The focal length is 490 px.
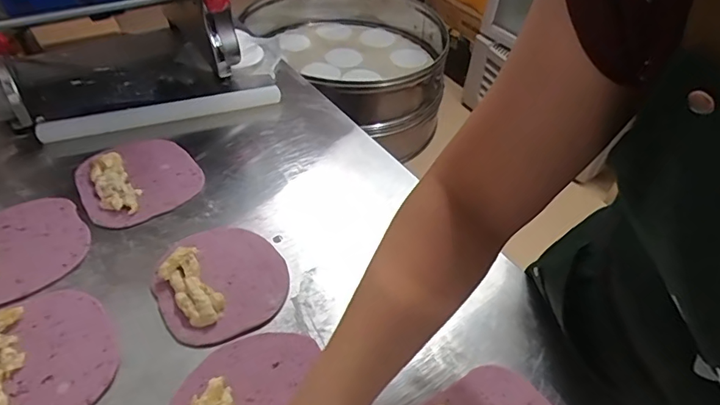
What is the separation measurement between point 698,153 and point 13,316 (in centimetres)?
54.0

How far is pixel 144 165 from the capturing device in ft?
2.004

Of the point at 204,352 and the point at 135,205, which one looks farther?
the point at 135,205

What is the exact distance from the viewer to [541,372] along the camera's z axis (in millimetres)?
463

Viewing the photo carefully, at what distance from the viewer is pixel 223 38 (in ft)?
2.343

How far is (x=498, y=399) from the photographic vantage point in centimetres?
43.7

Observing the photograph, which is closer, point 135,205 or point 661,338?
point 661,338

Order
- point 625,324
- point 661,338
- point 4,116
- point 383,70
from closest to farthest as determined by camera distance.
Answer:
point 661,338 → point 625,324 → point 4,116 → point 383,70

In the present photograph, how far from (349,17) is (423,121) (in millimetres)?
449

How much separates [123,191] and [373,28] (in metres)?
0.970

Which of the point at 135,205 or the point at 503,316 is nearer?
the point at 503,316

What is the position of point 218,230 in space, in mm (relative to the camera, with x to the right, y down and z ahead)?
(-162, 31, 557)

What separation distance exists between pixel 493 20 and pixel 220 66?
139.0 centimetres

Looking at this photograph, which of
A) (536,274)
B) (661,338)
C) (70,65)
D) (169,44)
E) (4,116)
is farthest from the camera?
(169,44)

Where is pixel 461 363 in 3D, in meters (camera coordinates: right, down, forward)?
(0.096, 0.152, 0.462)

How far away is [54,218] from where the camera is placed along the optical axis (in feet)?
1.790

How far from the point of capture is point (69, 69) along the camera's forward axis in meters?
0.818

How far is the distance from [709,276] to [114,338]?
464mm

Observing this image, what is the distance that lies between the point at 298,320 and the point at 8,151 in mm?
454

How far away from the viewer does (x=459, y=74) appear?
7.140ft

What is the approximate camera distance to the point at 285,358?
0.452m

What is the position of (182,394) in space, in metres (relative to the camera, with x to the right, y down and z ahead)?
(-0.152, 0.165, 0.420)

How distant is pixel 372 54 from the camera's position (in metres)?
1.282
